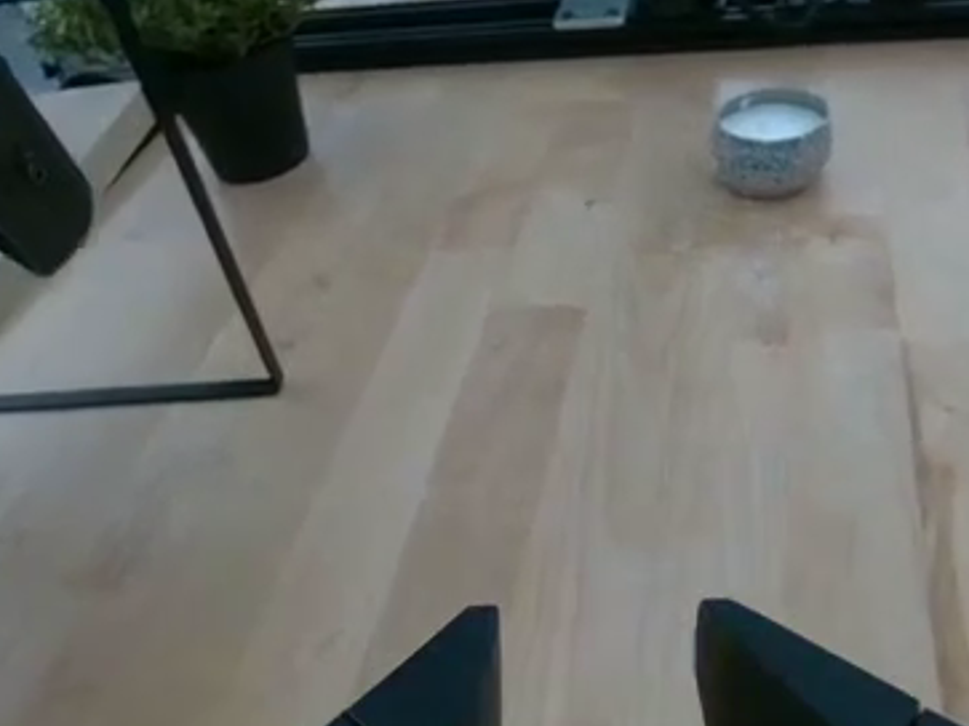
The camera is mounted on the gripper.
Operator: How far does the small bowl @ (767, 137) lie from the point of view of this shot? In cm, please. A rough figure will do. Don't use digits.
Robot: Forty-four centimetres.
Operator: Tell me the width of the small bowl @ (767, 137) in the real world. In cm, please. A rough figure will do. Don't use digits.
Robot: Six centimetres.
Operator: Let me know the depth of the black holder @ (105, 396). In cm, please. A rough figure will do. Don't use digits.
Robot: Forty-two centimetres.
